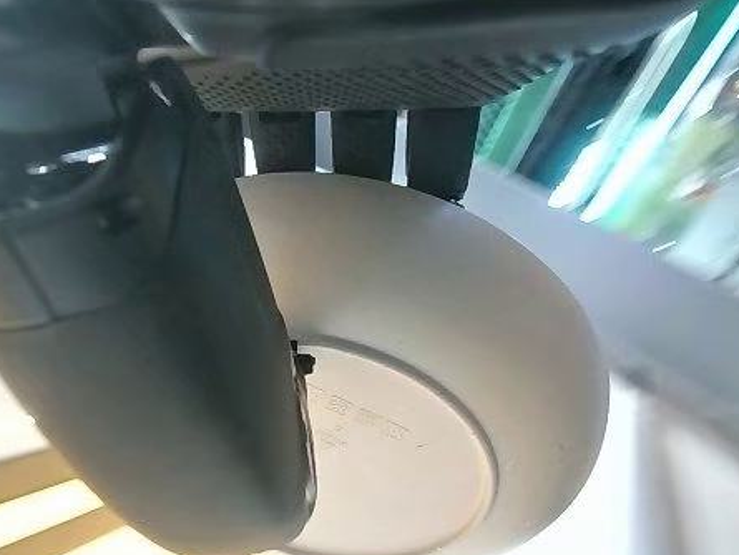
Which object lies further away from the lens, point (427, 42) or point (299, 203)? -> Point (299, 203)
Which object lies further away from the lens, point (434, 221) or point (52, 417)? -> Point (434, 221)
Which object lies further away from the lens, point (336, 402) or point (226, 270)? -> Point (336, 402)
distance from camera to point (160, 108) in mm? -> 50 mm
